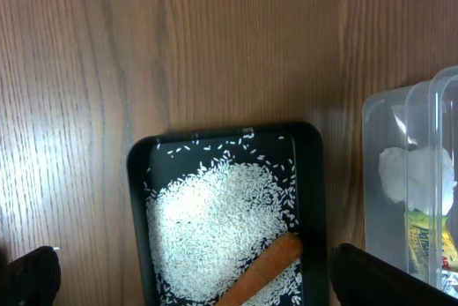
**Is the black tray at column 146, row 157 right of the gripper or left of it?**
left

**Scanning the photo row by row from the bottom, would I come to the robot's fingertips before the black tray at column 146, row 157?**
yes

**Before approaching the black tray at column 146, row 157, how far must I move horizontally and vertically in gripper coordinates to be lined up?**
47 millimeters left / 56 millimeters down

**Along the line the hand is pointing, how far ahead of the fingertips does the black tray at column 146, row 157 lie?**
196 millimeters

